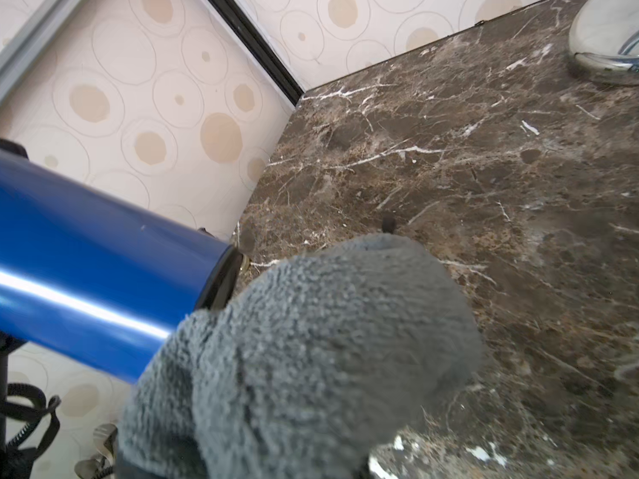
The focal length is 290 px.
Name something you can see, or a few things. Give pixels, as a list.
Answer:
- grey cloth [299,337]

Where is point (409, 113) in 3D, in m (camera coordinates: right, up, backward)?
(0.132, 0.177, -0.447)

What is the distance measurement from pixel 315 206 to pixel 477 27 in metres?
0.334

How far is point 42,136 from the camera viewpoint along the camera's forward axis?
0.404 meters

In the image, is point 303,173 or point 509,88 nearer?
point 509,88

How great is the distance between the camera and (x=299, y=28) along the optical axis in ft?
1.946

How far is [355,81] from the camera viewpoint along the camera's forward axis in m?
0.576

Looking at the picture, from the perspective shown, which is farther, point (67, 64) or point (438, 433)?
point (67, 64)

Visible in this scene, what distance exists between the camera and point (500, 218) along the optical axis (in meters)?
0.304

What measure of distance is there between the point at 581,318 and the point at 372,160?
29.2 centimetres

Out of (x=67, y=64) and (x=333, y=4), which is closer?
(x=67, y=64)

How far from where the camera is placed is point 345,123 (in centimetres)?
53.5

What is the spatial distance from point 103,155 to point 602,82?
675 mm

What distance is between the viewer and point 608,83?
0.995ft

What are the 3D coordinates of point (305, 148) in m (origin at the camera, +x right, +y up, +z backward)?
(-0.032, 0.172, -0.578)

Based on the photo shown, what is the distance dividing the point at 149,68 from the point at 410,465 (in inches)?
26.59

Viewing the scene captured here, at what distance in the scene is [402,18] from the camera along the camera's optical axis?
1.663ft

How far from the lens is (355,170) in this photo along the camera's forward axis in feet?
1.509
